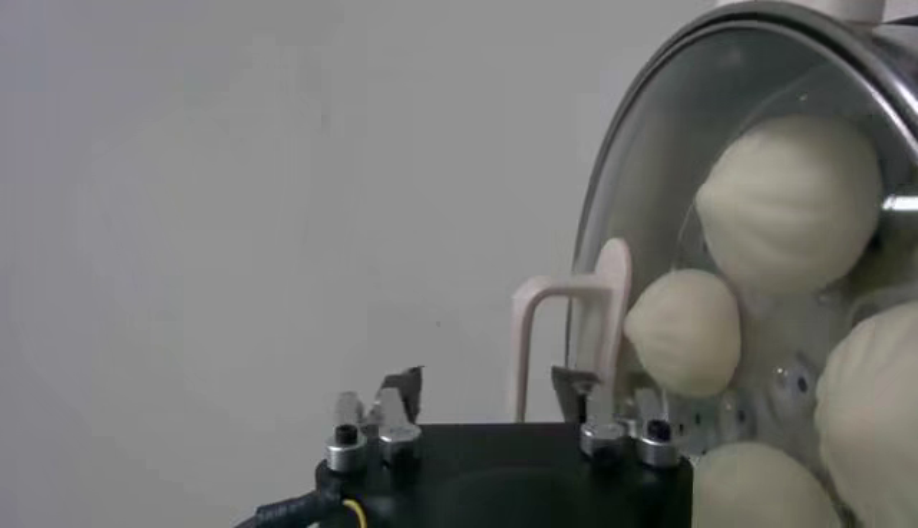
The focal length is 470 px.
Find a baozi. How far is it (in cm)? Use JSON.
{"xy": [786, 184], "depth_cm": 18.1}
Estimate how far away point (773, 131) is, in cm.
19.2
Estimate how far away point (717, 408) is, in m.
0.28
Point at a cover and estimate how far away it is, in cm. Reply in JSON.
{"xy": [674, 187], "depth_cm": 29.1}
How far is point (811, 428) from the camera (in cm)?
20.7
